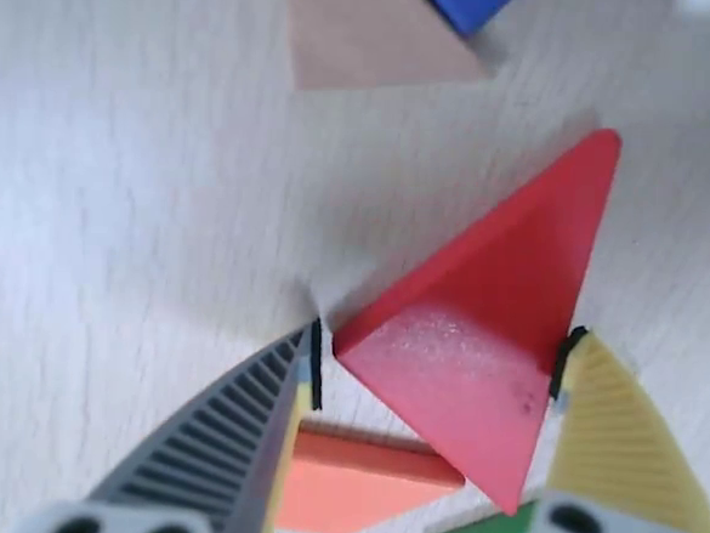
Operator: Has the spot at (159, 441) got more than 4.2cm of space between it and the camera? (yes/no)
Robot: Yes
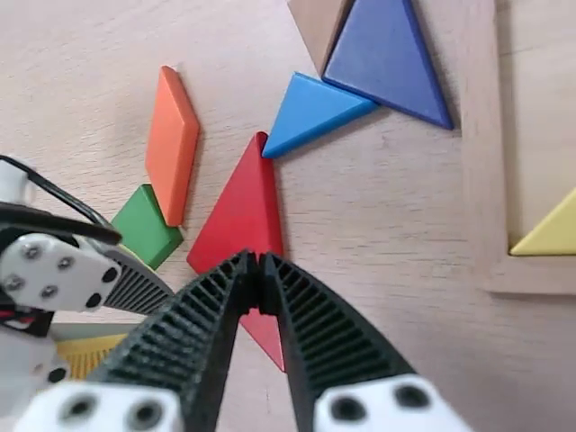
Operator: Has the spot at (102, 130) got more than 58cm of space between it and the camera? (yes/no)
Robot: No
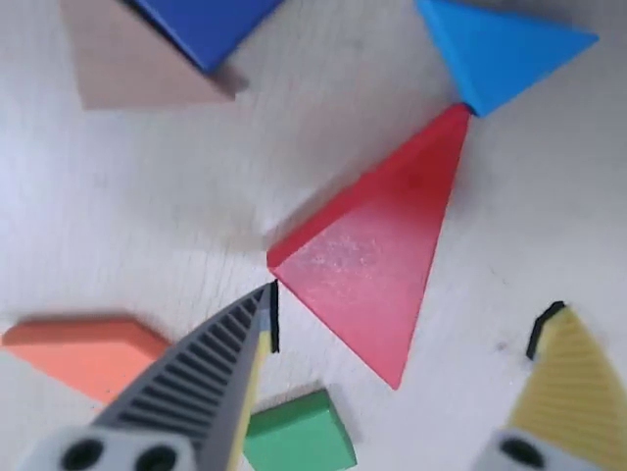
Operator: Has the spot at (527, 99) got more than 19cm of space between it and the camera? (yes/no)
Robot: No
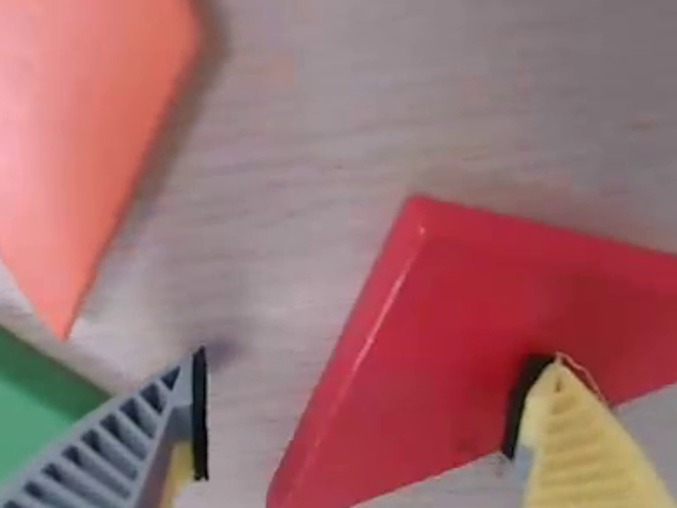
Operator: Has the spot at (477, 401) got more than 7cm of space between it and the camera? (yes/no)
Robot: Yes
